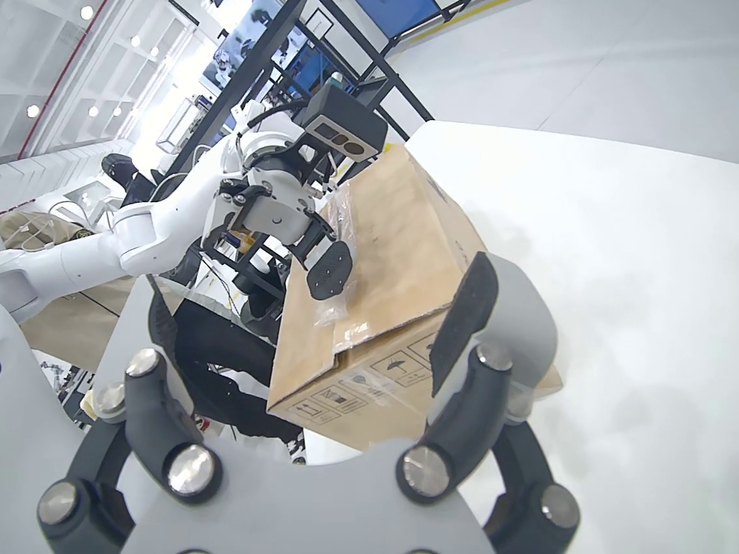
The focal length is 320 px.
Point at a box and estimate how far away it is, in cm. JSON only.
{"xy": [355, 380], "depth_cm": 27.8}
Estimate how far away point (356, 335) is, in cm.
27.1
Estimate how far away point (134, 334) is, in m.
0.086
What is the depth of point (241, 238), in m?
1.001
